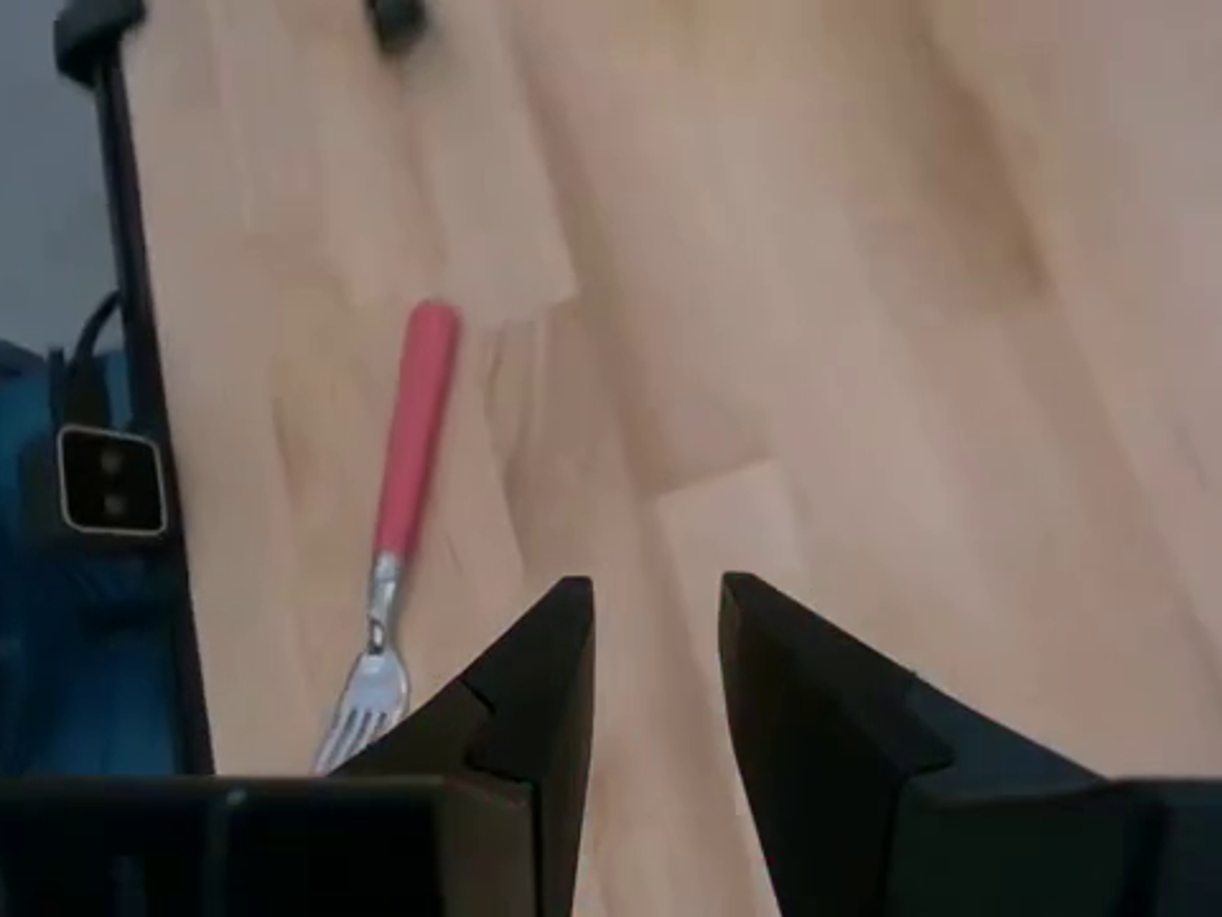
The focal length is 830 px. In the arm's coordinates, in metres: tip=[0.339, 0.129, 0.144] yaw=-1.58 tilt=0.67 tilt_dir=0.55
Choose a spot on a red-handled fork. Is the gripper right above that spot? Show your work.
Red-handled fork: at (390, 551)
Going straight down, the gripper lands at: (817, 617)
Offset right in the picture ~ -0.148 m
Offset up in the picture ~ 0.024 m
Picture right, in the arm's axes = (cos(yaw), sin(yaw)) = (cos(-1.58), sin(-1.58)) = (-0.009, -1.000)
Picture up, in the arm's axes = (-sin(yaw), cos(yaw)) = (1.000, -0.009)
Move = offset right * picture right + offset up * picture up = -0.148 * (-0.009, -1.000) + 0.024 * (1.000, -0.009) = (0.025, 0.148) m
New position = tip + move = (0.339, 0.129) + (0.025, 0.148) = (0.364, 0.277) m
Distance to move = sqrt(0.025**2 + 0.148**2) = 0.150 m
Lined up (within 0.02 m)? 0.150 >= 0.02, so no
